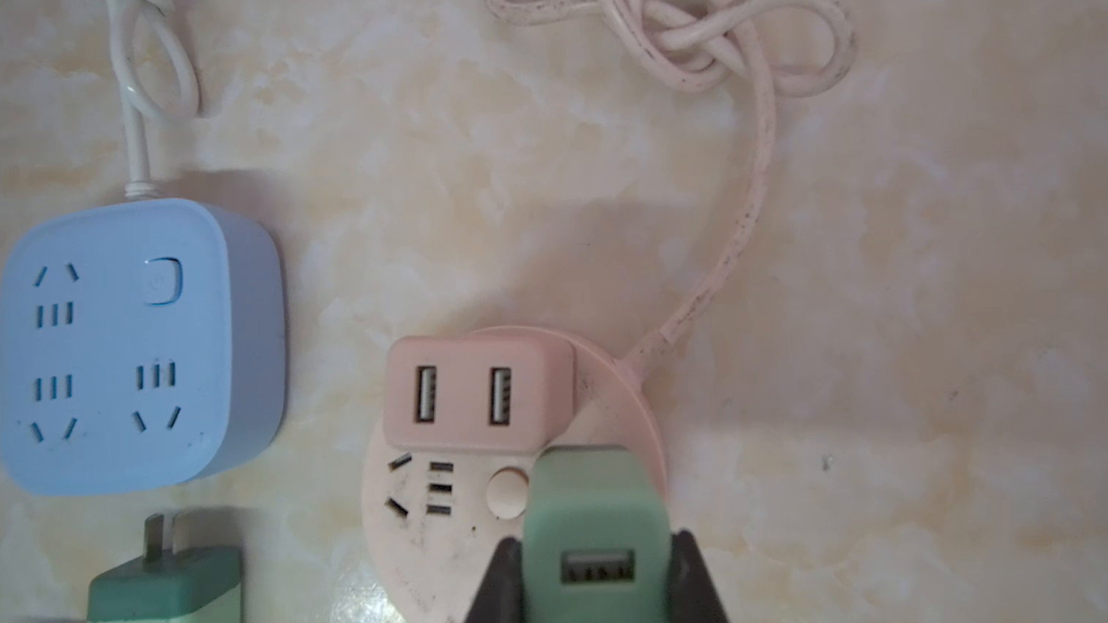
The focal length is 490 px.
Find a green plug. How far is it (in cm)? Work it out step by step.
Position in the image: (596, 507)
Opposite edges: (522, 584), (667, 584)
Size in the image = 667 - 522 = 145 px
Actual size ≈ 2.3 cm
Depth = focal length * actual size / size in the image = 490 * 2.3 / 145 = 7.8 cm
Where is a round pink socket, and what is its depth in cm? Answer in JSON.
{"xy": [411, 568], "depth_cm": 15.7}
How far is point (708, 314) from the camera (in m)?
0.18
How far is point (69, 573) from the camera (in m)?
0.20
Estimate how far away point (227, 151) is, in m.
0.21
